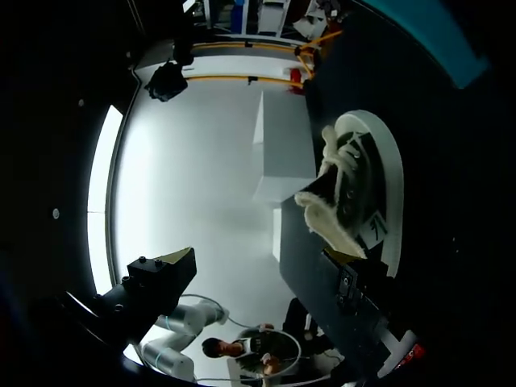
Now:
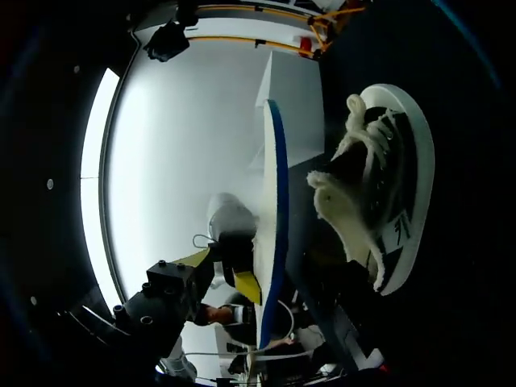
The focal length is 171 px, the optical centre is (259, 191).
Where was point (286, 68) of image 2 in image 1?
[276, 105]
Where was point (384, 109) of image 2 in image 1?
[351, 133]
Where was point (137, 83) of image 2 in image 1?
[140, 122]
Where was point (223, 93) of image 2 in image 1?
[222, 131]
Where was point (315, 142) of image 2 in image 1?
[308, 172]
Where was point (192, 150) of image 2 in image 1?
[196, 187]
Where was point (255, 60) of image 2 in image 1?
[249, 98]
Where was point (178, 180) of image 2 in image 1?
[184, 217]
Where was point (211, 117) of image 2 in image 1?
[212, 155]
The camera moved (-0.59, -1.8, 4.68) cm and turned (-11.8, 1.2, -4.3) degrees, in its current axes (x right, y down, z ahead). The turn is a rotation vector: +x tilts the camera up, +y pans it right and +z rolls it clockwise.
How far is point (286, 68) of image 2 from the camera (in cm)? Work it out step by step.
Same point in image 1: (276, 105)
Lens distortion: too large to triangulate
Depth ≈ 35.1 cm
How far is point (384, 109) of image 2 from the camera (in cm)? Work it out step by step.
Same point in image 1: (351, 133)
Lens distortion: too large to triangulate
Depth ≈ 12.8 cm
